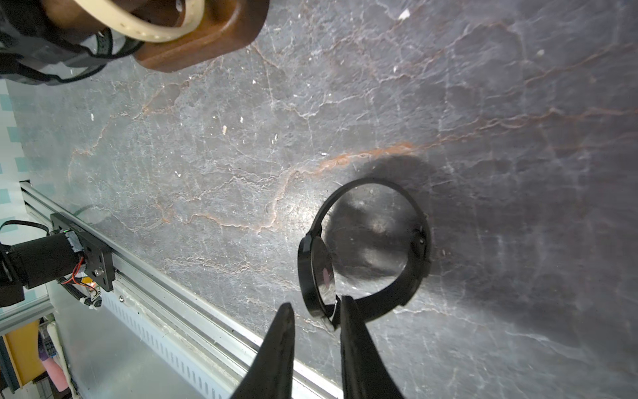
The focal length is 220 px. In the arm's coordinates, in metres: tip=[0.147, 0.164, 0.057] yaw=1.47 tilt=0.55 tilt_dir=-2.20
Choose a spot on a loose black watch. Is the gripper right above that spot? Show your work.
Loose black watch: at (419, 241)
Going straight down, the gripper lands at: (325, 306)
Gap right in the picture ≈ 0.036 m
Gap up in the picture ≈ 0.026 m
Picture right, in the arm's axes = (cos(yaw), sin(yaw)) = (cos(1.47), sin(1.47)) = (0.101, 0.995)
Picture up, in the arm's axes = (-sin(yaw), cos(yaw)) = (-0.995, 0.101)
Move = gap right · picture right + gap up · picture up = 0.036 · (0.101, 0.995) + 0.026 · (-0.995, 0.101) = (-0.022, 0.038) m
Target = tip + move = (0.147, 0.164) + (-0.022, 0.038) = (0.125, 0.202) m
Distance to move = √((-0.022)² + 0.038²) = 0.044 m
Lined up (within 0.02 m)? 0.044 ≥ 0.02, so no
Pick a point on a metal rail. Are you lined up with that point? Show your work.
Metal rail: at (173, 290)
Going straight down, the gripper lands at: (325, 306)
Gap right in the picture ≈ -0.217 m
Gap up in the picture ≈ -0.087 m, ignoring height (the point only appears above the landing spot because of the viewpoint)
Picture right, in the arm's axes = (cos(yaw), sin(yaw)) = (cos(1.47), sin(1.47)) = (0.101, 0.995)
Picture up, in the arm's axes = (-sin(yaw), cos(yaw)) = (-0.995, 0.101)
Move = gap right · picture right + gap up · picture up = -0.217 · (0.101, 0.995) + (-0.087) · (-0.995, 0.101) = (0.065, -0.225) m
Target = tip + move = (0.147, 0.164) + (0.065, -0.225) = (0.212, -0.061) m
Distance to move = √(0.065² + (-0.225)²) = 0.234 m
Lined up (within 0.02 m)? 0.234 ≥ 0.02, so no
